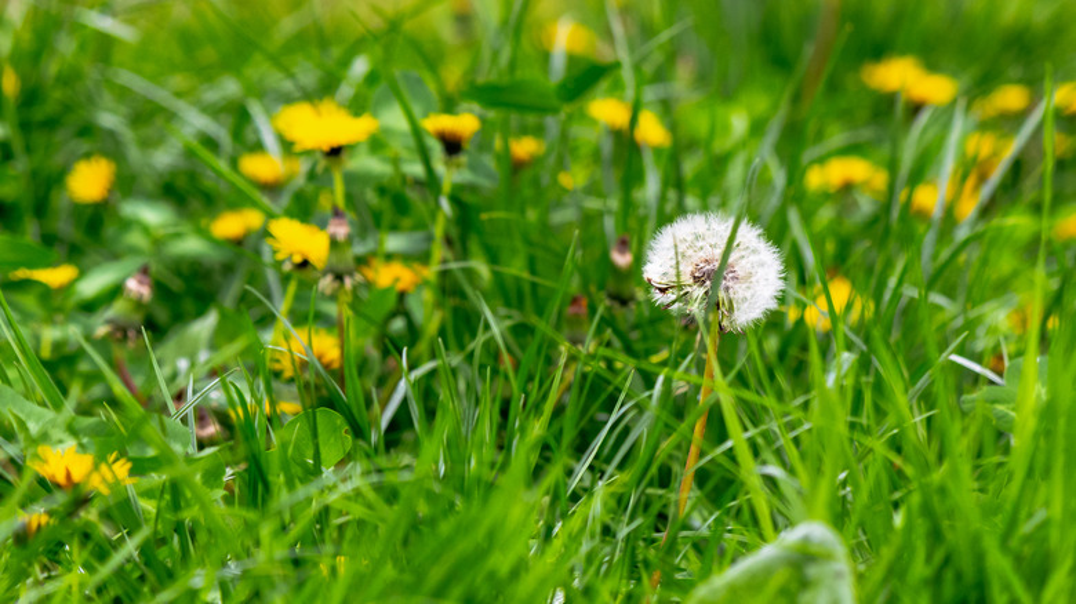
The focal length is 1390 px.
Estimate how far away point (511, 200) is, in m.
0.614
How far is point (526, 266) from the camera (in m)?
0.565
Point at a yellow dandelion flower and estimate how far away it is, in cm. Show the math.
Pixel: (323, 126)
Edge pixels: (273, 123), (377, 130)
Size in pixels = √((377 − 273)² + (130 − 123)²) = 104 px
Actual size ≈ 4.0 cm
Depth = focal length × actual size / size in pixels = 1390 × 4.0 / 104 = 53.5 cm
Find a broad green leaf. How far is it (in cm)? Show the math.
Pixel: (326, 437)
Edge pixels: (282, 439), (351, 436)
Size in pixels = √((351 − 282)² + (439 − 436)²) = 69 px
Actual size ≈ 2.2 cm
Depth = focal length × actual size / size in pixels = 1390 × 2.2 / 69 = 44.3 cm
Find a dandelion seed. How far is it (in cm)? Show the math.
Pixel: (700, 265)
Edge pixels: (647, 251), (781, 288)
Size in pixels = √((781 − 647)² + (288 − 251)²) = 139 px
Actual size ≈ 4.3 cm
Depth = focal length × actual size / size in pixels = 1390 × 4.3 / 139 = 43.0 cm
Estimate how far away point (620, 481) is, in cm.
43.8
